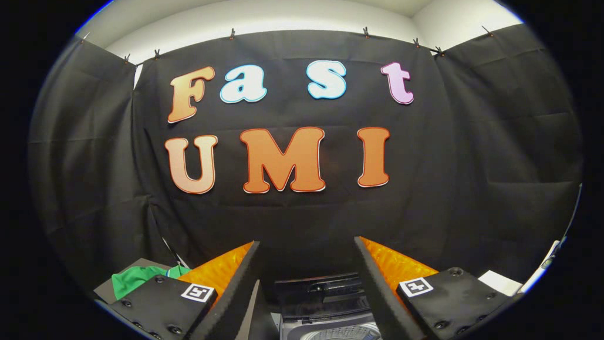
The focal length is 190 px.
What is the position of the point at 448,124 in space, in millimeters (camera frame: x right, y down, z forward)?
(935, -322, 896)

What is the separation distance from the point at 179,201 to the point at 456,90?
1.910 m

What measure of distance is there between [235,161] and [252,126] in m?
0.206

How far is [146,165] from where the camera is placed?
79.7cm

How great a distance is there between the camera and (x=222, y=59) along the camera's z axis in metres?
0.811

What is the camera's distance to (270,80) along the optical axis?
0.843m

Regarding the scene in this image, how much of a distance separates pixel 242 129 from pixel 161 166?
0.534 meters

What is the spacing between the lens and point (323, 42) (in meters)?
0.849

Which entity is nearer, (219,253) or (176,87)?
(176,87)

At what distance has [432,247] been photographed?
895 millimetres

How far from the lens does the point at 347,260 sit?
92.8cm

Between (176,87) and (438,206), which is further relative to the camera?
(438,206)

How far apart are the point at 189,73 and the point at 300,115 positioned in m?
0.717

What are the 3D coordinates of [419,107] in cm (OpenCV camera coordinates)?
(70.3, -42.3, 91.0)

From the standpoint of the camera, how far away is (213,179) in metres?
0.859

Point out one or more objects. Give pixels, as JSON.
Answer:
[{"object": "pale flat sheet", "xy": [500, 282]}]

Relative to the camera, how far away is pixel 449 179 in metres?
0.907
